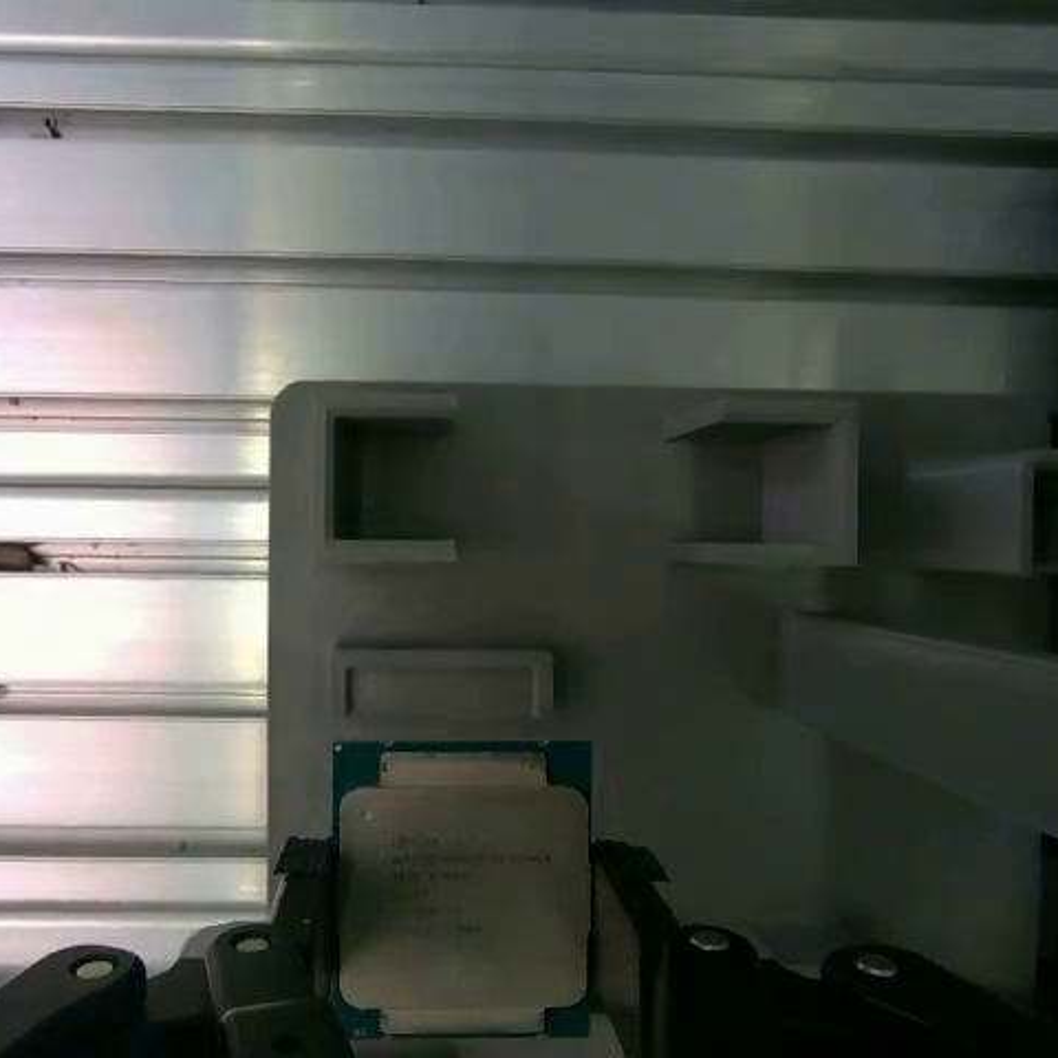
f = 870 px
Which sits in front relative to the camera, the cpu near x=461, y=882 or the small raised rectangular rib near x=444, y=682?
the cpu
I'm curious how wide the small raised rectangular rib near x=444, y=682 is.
0.8 in
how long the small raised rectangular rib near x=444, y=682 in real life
2.2 in
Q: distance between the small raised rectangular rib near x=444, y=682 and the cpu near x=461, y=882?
3.5 in
